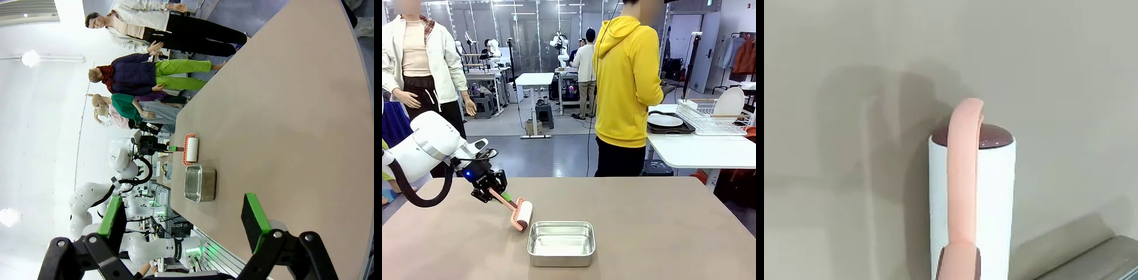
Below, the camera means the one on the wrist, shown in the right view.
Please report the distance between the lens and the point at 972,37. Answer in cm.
22.2 centimetres
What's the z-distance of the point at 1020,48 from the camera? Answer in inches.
9.6 inches
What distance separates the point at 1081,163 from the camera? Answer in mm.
311 millimetres
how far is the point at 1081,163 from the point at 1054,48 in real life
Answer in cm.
9.7 centimetres
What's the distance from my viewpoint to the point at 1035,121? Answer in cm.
26.8 centimetres
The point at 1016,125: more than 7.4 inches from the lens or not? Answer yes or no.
yes
